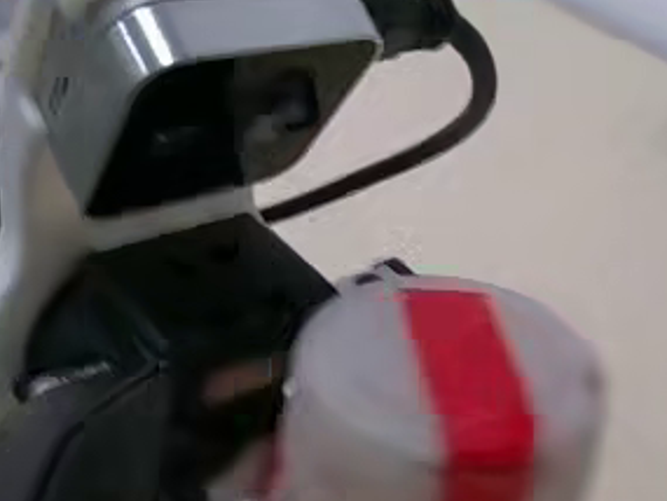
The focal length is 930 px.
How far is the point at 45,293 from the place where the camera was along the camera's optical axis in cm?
17.4

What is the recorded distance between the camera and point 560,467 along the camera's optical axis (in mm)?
96

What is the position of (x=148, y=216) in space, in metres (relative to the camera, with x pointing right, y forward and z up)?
(-0.033, 0.170, 0.006)

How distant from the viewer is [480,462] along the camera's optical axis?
0.09 m

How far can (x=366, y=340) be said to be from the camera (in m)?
0.10

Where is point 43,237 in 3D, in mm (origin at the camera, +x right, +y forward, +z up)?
(-51, 166, 2)

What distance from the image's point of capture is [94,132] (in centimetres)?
13.7

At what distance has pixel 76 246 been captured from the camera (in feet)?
0.55

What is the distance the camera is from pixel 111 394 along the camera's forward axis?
0.09 metres

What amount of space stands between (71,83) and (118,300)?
0.133 ft

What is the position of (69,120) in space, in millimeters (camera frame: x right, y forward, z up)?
(-40, 142, 19)

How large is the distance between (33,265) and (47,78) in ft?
0.13

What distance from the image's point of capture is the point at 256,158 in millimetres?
168

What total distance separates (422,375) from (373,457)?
11mm

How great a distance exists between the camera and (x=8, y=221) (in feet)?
0.55

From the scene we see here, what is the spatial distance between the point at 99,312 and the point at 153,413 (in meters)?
0.07
